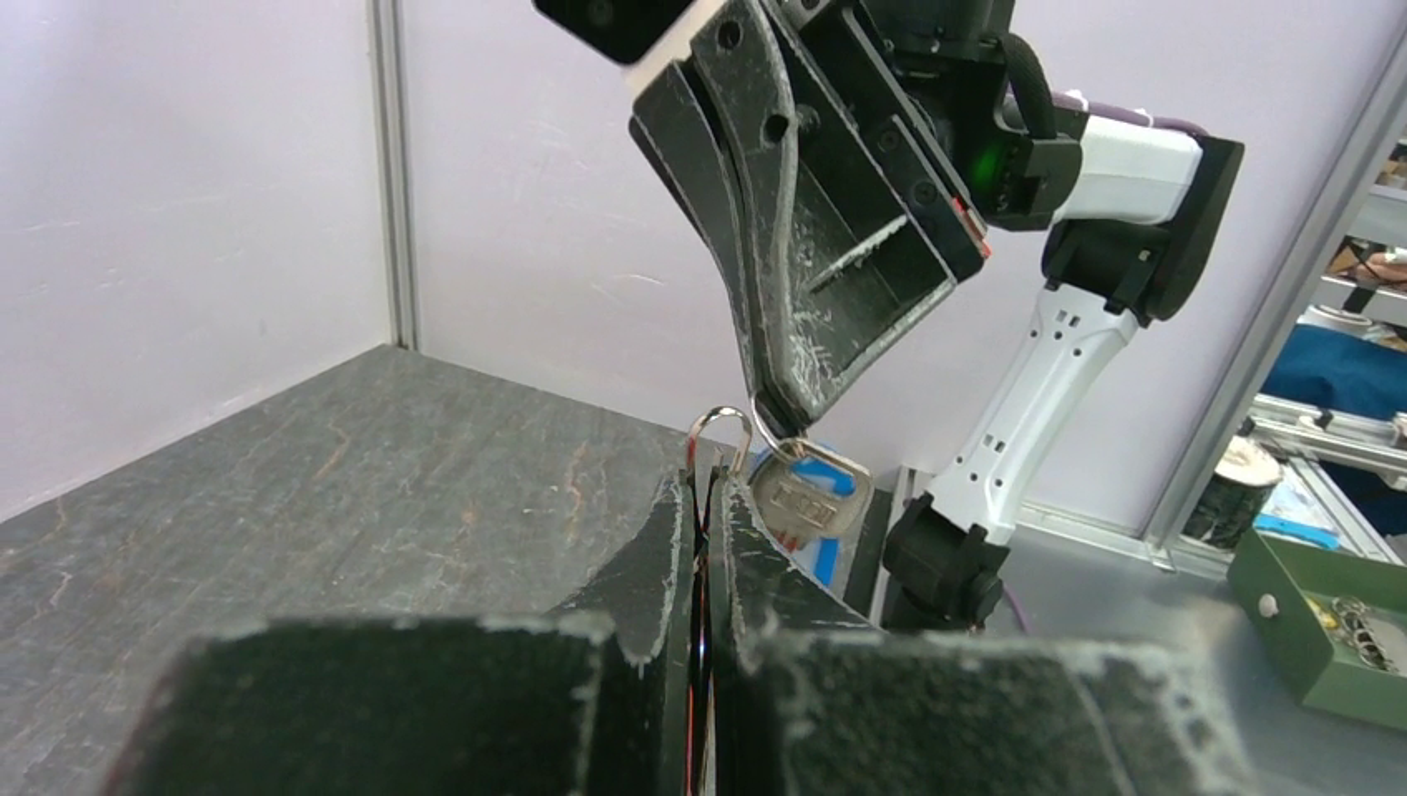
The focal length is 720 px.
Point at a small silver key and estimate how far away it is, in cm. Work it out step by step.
Position in the image: (813, 490)
Endpoints: (771, 454), (849, 532)
Size in the image = sqrt((849 - 771)**2 + (532 - 454)**2) = 110 px
Real size ~ 2.4 cm
Depth = focal length * real size / size in the image = 720 * 2.4 / 110 = 15.7 cm
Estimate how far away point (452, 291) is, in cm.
99.9
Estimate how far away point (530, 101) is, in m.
0.852
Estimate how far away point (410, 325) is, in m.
1.035
